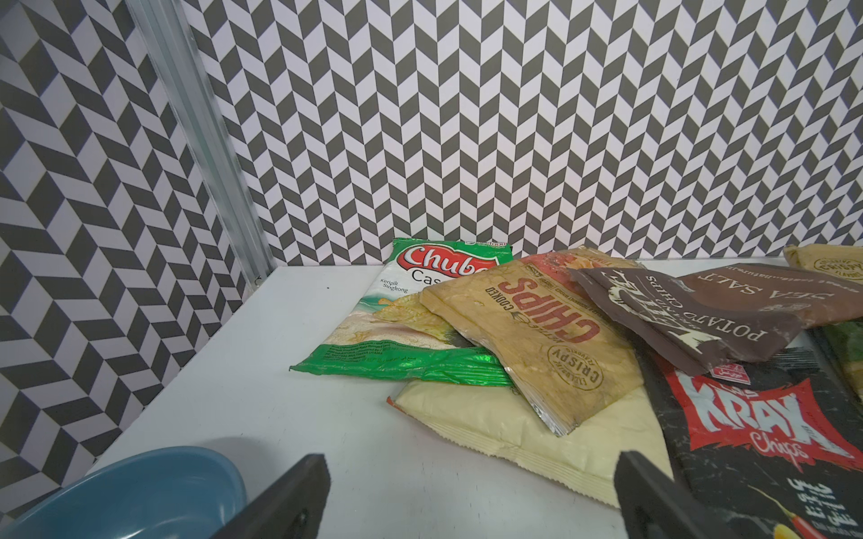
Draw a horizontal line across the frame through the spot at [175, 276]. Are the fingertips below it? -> yes
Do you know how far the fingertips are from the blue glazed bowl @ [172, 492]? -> 23.9 centimetres
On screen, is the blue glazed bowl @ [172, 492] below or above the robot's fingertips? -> below
